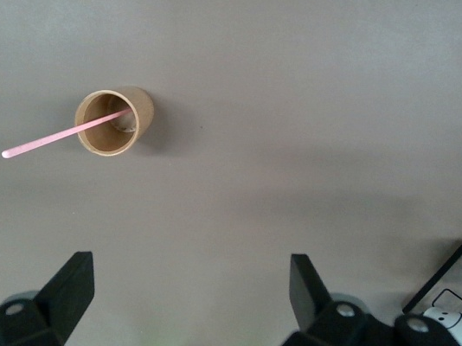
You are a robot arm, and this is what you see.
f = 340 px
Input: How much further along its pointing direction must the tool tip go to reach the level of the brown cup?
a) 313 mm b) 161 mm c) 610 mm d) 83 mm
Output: a) 313 mm
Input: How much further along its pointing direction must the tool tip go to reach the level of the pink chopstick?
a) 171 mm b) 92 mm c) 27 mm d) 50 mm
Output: a) 171 mm
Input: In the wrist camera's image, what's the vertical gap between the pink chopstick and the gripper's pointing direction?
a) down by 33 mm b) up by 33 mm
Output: b) up by 33 mm
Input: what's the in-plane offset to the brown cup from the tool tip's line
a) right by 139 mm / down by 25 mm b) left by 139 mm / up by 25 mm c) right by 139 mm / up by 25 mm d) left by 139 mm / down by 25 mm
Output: b) left by 139 mm / up by 25 mm
